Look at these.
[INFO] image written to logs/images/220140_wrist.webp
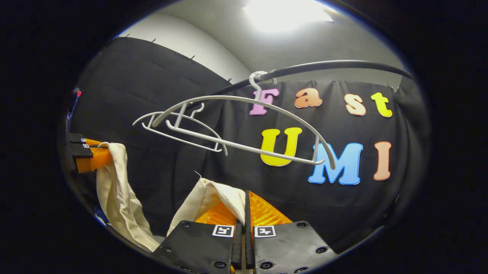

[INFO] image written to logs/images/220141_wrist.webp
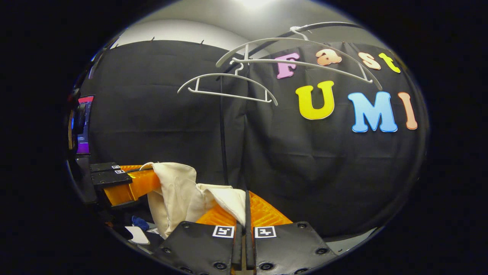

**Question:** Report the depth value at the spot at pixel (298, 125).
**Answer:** approximately 31.2 inches

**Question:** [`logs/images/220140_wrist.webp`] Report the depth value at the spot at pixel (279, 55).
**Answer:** approximately 71.3 inches

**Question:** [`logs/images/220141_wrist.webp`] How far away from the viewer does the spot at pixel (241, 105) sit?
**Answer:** approximately 43.3 inches

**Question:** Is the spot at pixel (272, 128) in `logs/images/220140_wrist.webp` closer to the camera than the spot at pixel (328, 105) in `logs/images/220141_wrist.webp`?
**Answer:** no

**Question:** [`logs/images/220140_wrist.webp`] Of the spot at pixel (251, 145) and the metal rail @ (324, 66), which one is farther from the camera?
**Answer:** the spot at pixel (251, 145)

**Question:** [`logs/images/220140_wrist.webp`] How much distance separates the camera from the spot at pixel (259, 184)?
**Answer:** approximately 30.6 inches

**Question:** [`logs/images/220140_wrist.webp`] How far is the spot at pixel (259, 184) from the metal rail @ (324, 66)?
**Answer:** approximately 31.7 inches

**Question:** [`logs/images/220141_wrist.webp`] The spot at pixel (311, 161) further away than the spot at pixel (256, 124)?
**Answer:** no

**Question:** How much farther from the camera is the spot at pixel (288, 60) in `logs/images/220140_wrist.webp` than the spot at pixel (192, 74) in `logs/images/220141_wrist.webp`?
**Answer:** 42.6 inches

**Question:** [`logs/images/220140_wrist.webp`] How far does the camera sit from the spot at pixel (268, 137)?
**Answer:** approximately 35.9 inches

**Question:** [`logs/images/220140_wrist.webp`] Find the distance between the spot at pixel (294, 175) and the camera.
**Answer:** approximately 27.1 inches

